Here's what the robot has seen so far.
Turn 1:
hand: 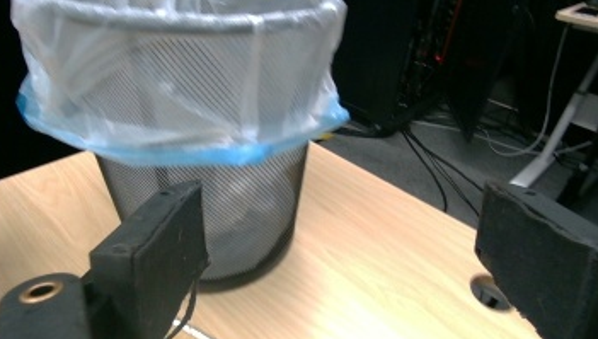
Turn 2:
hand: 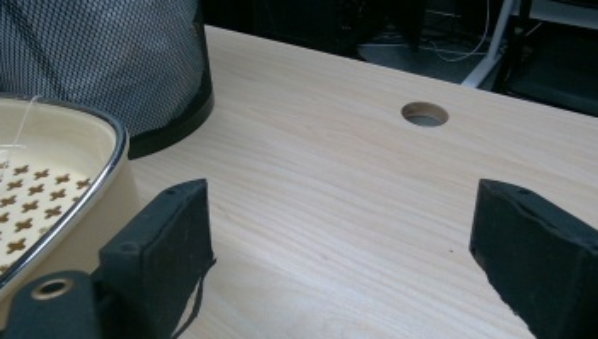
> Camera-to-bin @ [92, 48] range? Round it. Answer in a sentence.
Its depth is about 29 cm.
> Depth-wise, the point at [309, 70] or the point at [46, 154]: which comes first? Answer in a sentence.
It's the point at [46, 154].
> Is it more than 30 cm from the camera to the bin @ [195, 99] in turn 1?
no
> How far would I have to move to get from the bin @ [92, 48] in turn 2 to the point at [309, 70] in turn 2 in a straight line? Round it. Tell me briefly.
About 26 cm apart.
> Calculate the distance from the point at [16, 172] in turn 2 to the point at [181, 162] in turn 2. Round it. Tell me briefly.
17 cm
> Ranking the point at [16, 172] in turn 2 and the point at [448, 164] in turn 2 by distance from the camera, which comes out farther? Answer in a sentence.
It's the point at [448, 164] in turn 2.
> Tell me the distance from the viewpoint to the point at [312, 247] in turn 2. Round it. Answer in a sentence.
That's 27 cm.
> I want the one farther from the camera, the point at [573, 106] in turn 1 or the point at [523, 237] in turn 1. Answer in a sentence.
My answer is the point at [573, 106] in turn 1.
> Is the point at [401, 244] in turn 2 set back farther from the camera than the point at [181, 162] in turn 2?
no
